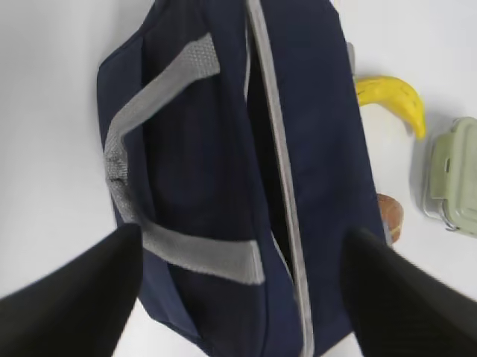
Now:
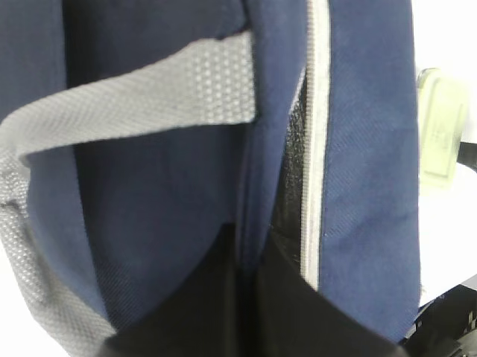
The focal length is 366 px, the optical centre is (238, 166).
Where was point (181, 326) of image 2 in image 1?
on the gripper
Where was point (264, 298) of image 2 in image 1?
on the gripper
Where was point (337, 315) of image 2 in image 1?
on the gripper
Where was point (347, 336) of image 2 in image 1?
on the gripper
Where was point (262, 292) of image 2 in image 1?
on the gripper
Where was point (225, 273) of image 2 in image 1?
on the gripper
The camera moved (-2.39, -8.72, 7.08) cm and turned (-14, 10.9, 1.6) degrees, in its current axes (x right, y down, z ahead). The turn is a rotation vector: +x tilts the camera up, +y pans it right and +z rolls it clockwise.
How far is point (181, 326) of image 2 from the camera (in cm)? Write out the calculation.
In image 1: it moves with the camera, so can't triangulate
Depth by eye: about 6.3 cm
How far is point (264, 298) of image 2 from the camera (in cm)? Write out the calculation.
In image 1: it moves with the camera, so can't triangulate
Depth by eye: about 7.5 cm
